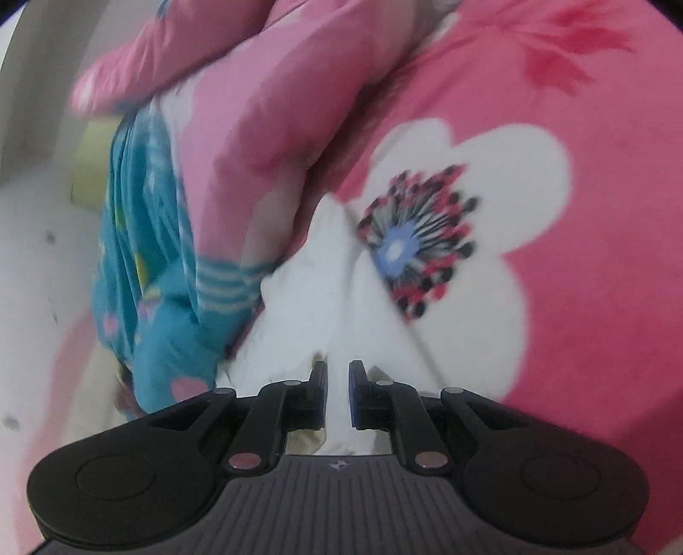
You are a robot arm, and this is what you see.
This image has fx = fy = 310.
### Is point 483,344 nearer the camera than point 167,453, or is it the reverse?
Point 167,453

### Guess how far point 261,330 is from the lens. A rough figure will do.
0.35 m

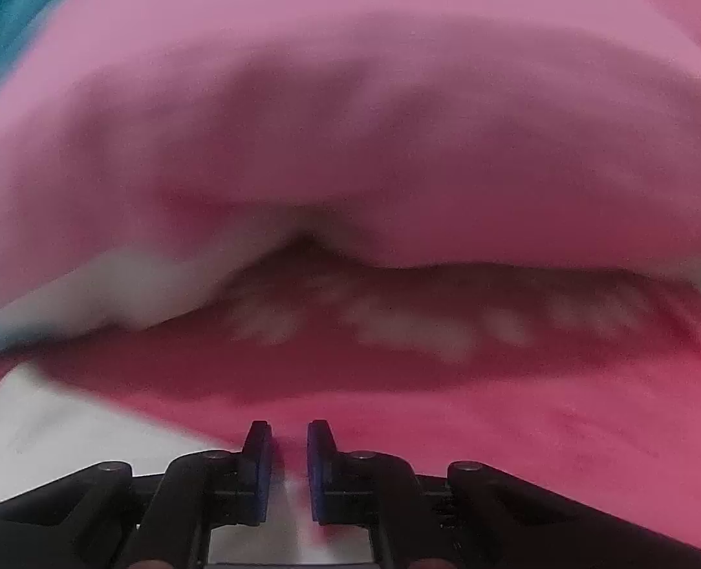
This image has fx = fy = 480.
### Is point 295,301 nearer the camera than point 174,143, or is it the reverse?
Point 174,143

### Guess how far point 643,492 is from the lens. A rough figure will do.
0.11 m

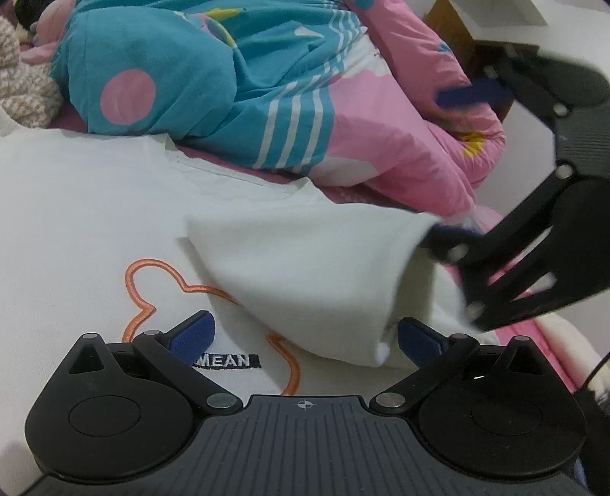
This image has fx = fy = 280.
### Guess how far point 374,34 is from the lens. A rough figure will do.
0.47 m

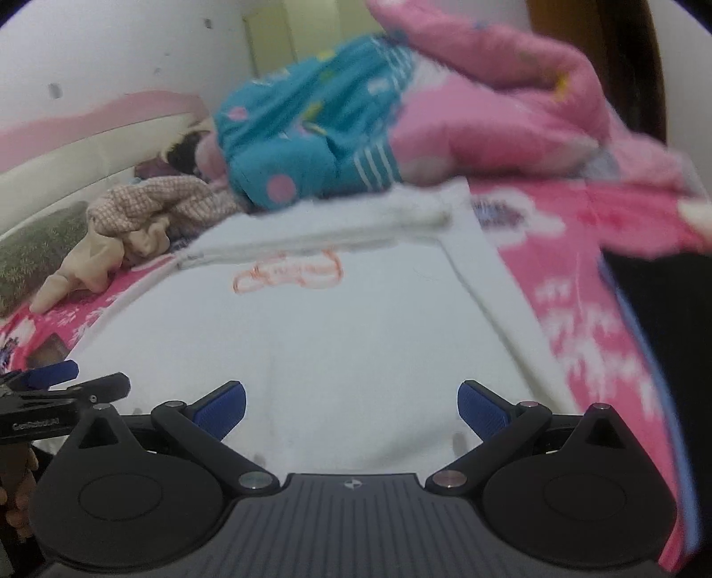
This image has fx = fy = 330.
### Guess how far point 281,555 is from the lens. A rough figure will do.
0.04 m

